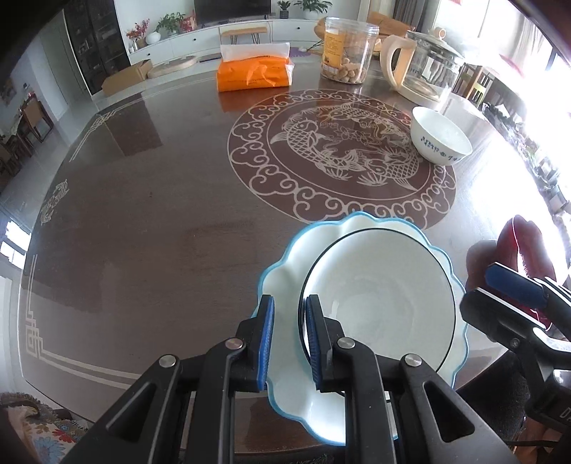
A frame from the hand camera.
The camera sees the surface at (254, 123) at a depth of 292 millimeters.
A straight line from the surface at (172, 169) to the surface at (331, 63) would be 380 millimeters long.
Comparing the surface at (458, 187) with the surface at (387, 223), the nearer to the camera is the surface at (387, 223).
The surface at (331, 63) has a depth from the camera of 336 millimeters.
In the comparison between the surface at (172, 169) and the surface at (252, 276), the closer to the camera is the surface at (252, 276).
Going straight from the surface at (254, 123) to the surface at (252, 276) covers 233 millimeters.
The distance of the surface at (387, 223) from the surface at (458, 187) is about 223 millimeters.
